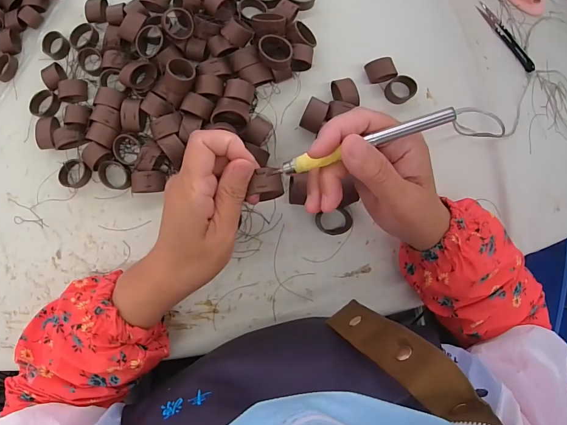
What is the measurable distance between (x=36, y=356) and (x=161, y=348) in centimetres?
11.3

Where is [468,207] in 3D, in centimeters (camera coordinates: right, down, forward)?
(17.1, -0.5, 30.8)

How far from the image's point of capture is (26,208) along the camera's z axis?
1.048ft

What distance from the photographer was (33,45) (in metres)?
0.32

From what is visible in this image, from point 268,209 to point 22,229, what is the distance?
257 mm

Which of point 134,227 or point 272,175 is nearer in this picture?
point 272,175

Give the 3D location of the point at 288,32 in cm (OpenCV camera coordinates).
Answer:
(1.4, -16.9, 32.8)

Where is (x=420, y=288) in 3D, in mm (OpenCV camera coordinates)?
(127, 64, 317)

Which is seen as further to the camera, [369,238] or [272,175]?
[369,238]

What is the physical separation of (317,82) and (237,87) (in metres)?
0.08

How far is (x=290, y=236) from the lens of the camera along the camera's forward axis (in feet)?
1.16

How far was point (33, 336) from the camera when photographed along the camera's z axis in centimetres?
27.2

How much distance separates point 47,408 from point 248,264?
8.85 inches

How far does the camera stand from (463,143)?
0.37 meters

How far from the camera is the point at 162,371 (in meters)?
0.33

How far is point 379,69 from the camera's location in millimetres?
344

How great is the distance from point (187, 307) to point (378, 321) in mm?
181

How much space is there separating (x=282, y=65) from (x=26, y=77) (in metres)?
0.28

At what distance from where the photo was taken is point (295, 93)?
13.86 inches

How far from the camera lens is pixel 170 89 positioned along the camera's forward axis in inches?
12.46
